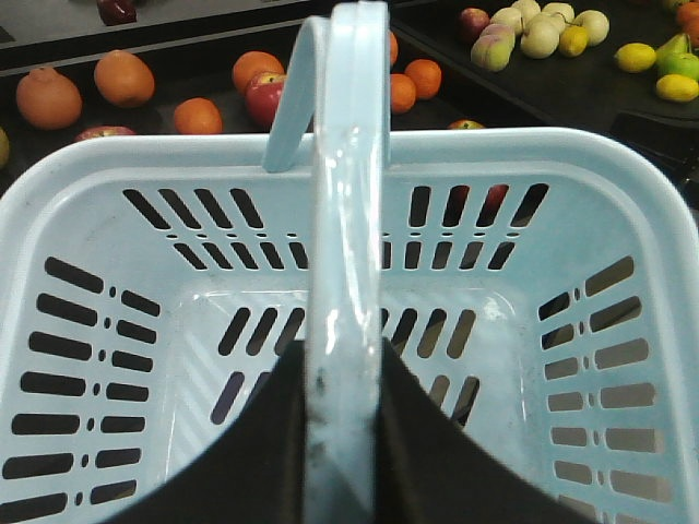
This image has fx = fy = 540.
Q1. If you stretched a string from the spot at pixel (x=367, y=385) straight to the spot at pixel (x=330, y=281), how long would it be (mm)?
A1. 18mm

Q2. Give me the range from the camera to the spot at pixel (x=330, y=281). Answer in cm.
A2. 9.2cm

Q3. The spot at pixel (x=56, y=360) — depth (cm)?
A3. 23.4cm

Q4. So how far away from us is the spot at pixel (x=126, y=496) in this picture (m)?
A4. 0.285m

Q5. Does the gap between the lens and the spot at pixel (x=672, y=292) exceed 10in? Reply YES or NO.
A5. NO

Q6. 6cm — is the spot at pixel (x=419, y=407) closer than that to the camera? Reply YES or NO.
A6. NO

